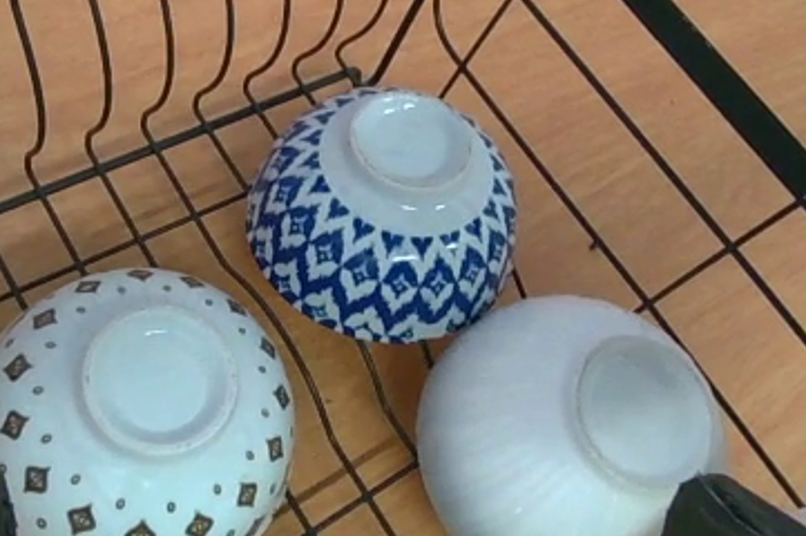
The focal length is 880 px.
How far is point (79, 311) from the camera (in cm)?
28.8
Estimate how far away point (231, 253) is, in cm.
38.7
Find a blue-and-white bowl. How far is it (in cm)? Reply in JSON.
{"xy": [378, 202], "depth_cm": 31.0}
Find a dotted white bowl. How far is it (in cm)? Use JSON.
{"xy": [130, 407], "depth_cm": 26.7}
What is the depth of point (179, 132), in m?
0.405
